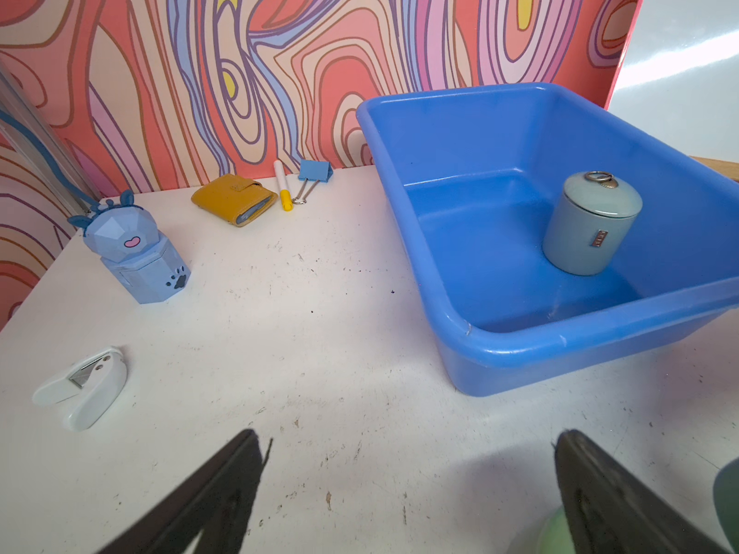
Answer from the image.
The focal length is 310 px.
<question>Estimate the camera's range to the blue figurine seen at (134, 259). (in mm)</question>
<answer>Roughly 316 millimeters.</answer>
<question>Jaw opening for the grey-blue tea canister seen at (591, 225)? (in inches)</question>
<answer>3.1 inches, roughly.</answer>
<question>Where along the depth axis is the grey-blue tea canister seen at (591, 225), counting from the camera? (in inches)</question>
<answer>Close to 12.8 inches.</answer>
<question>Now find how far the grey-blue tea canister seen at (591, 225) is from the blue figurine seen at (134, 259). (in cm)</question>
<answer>About 47.3 centimeters, straight-line.</answer>
